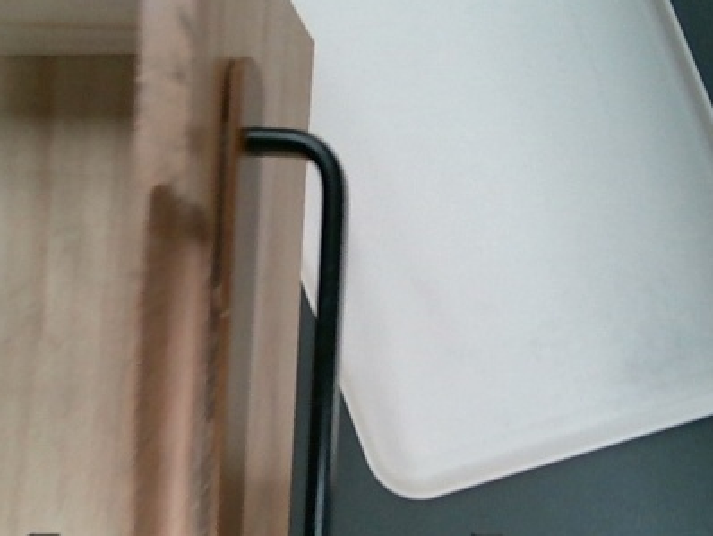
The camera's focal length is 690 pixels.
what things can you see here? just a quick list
wooden drawer or box, metal handle, white tray, dark surface
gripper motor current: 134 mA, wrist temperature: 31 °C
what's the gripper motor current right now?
the gripper motor current is 134 mA.
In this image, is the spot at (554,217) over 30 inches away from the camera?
no
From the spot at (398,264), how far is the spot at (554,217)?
They're about 4.0 inches apart.
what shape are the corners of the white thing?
rounded
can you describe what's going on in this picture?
it's a close-up of a light wooden box or drawer with a black bar handle on its side. next to it is a white tray with rounded corners, lying on a dark surface. the view is a bit blurry.
